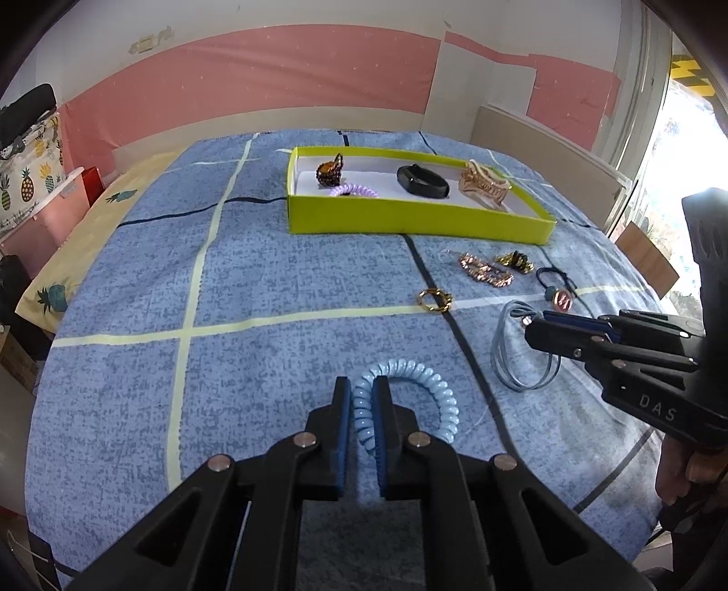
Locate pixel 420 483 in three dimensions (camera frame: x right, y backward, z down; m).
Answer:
(0.015, -0.060, 0.043)

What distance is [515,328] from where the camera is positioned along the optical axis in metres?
0.17

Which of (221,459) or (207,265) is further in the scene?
(207,265)

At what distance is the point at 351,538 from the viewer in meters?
0.08

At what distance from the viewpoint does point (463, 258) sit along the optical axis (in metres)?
0.21

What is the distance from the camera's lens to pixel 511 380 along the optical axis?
0.14 m

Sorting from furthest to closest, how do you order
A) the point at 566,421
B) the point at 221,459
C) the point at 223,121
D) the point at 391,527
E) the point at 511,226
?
the point at 223,121 > the point at 511,226 > the point at 566,421 > the point at 391,527 > the point at 221,459

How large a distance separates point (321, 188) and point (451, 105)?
1388 millimetres

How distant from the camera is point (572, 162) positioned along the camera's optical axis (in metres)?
0.70

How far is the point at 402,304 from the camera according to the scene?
175 mm

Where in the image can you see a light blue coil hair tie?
(437, 391)

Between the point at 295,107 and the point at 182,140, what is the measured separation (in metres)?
0.60

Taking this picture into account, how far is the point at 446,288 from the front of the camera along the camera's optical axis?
18.9 cm

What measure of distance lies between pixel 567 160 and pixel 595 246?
2.501 feet

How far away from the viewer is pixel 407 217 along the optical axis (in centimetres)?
21.5

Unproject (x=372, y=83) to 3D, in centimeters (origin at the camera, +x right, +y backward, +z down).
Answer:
(6.1, -101.9, -110.9)

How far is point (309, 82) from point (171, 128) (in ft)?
2.40

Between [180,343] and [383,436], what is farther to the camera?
[180,343]
